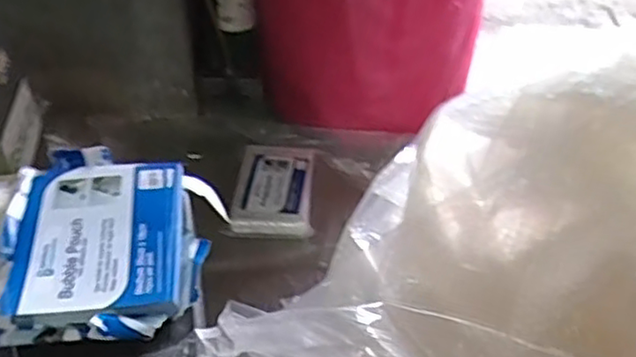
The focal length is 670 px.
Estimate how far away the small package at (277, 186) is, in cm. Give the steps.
Edge pixels: (273, 146), (273, 237)
Actual size ~ 24.7 cm
Size in pixels = 237 - 146 = 91 px
Distance = focal length * actual size / size in pixels = 670 * 24.7 / 91 = 181.9 cm
